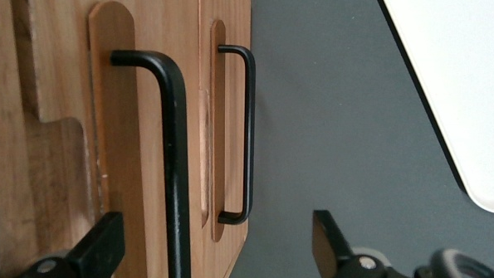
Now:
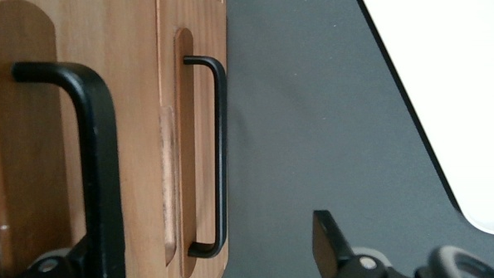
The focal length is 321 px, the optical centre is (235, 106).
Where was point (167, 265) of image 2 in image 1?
[202, 228]
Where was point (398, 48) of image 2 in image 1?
[412, 39]
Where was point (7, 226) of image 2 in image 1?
[106, 175]
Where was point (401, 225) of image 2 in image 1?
[410, 204]
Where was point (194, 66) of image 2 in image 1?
[226, 54]
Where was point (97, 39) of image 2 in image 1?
[158, 31]
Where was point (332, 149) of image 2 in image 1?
[347, 133]
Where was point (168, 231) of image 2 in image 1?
[202, 200]
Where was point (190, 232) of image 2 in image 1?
[220, 201]
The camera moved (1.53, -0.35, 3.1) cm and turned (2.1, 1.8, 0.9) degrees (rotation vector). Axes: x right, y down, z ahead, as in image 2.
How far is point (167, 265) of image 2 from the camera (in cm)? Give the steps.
Same point in image 1: (202, 228)
Lens distortion: small
With the camera's turn undone = (202, 228) rotated by (-2.1, -1.8, -0.9) degrees = (193, 243)
Shift in x = 193 - 167 = 26 px
Pixels from centre = 193 - 235 = -42 px
Depth = (focal length * move right - pixels from centre * move ahead) / shift = (321 * 1.53 - (-42) * 3.1) / 26 = (491.13 - (-130.2)) / 26 = 621.33 / 26 = 23.9 cm
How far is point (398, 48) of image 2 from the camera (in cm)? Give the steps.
Same point in image 1: (412, 39)
Lens distortion: small
With the camera's turn undone = (412, 39) rotated by (-2.1, -1.8, -0.9) degrees = (397, 50)
Shift in y = 50 - 48 = 2 px, too small to triangulate
Depth by eye ~ 32.6 cm
